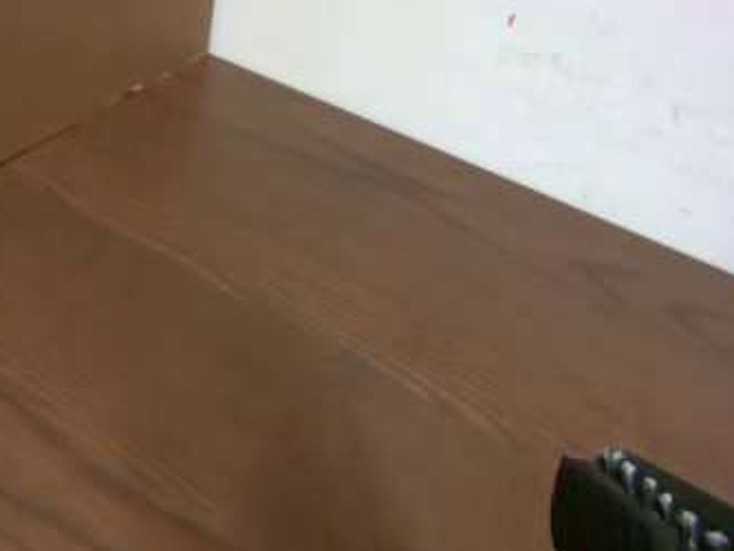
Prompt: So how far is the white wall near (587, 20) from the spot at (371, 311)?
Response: 353 mm.

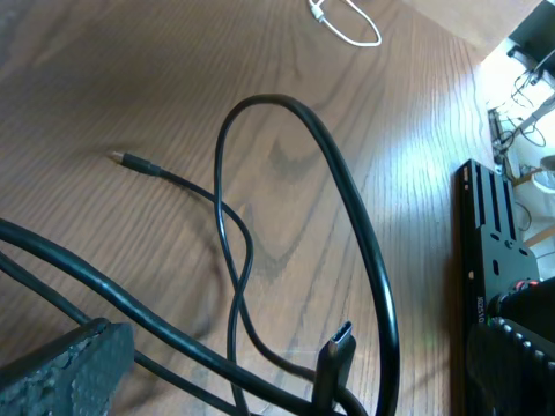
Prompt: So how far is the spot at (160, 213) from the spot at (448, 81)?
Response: 476 mm.

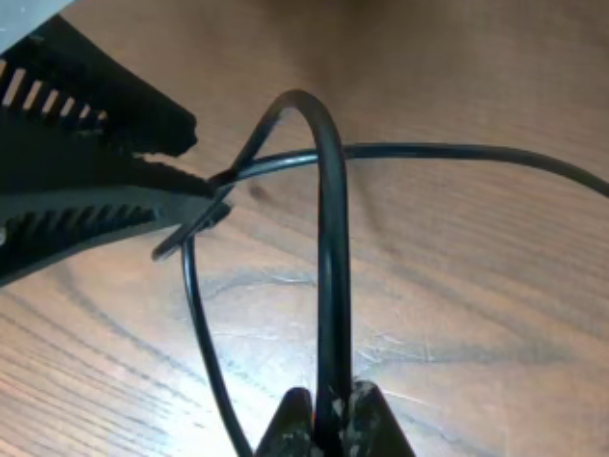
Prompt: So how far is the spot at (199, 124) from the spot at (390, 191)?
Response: 115 mm.

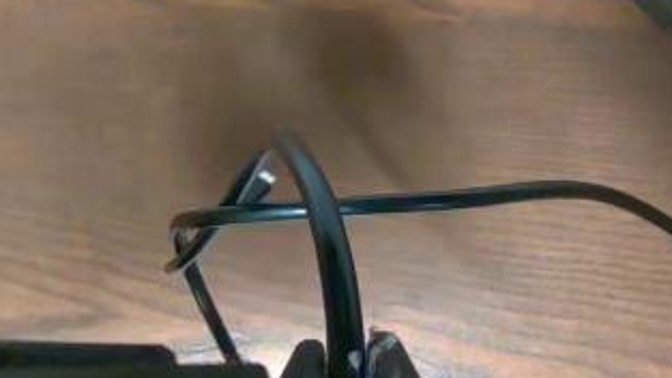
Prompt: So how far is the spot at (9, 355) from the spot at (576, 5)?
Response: 306 mm.

